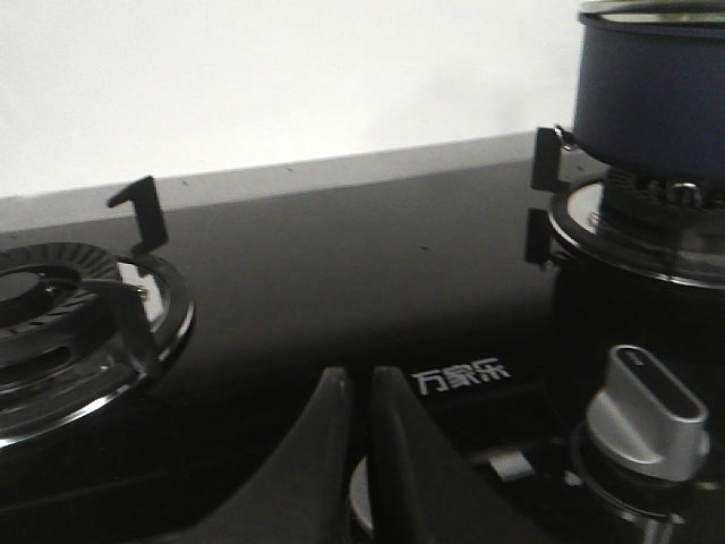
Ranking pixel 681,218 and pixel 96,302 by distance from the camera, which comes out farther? pixel 681,218
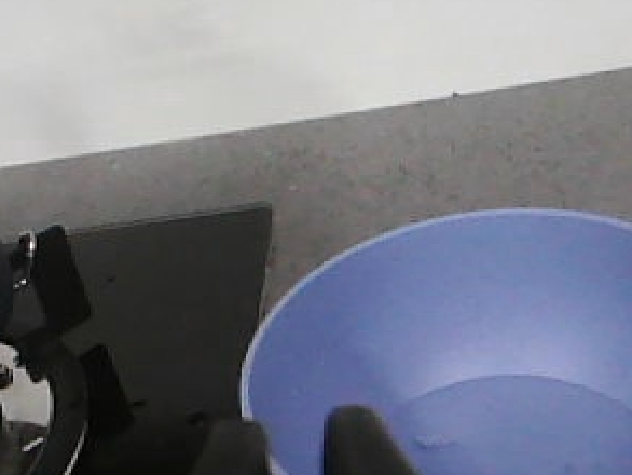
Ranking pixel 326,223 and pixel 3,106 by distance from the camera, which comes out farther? pixel 3,106
